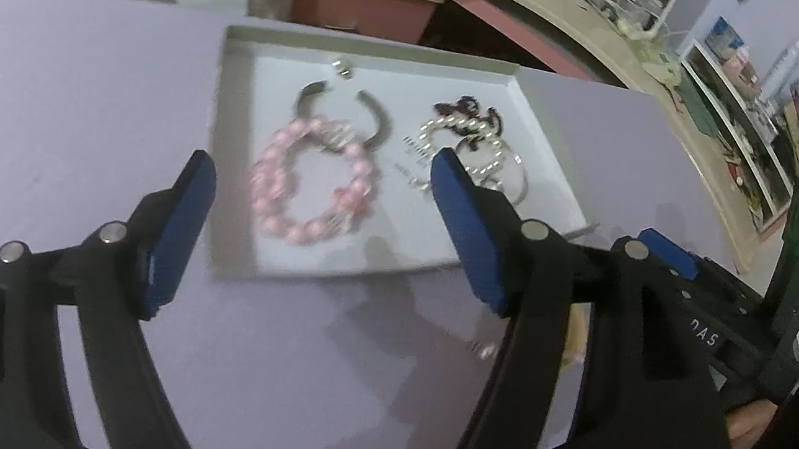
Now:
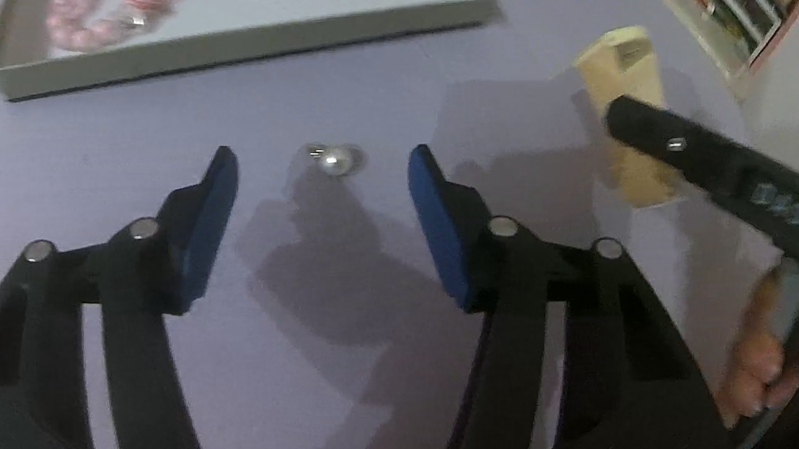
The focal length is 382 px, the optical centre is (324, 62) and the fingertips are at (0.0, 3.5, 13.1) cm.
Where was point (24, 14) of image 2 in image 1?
[221, 181]
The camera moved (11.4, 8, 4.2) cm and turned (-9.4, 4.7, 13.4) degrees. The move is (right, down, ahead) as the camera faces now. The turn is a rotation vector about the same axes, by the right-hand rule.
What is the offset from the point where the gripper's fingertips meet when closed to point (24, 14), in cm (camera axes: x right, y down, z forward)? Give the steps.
Match in image 1: (221, 181)
Lens distortion: too large to triangulate
Depth by eye ~ 17.2 cm
Right of the camera ~ -17.7 cm
Down from the camera ~ -2.8 cm
Offset = (right, down, depth) - fingertips = (-17.7, -2.8, 17.2) - (0.0, 3.5, 13.1) = (-17.7, -6.3, 4.1) cm
Would closing now pinch that exact spot? no
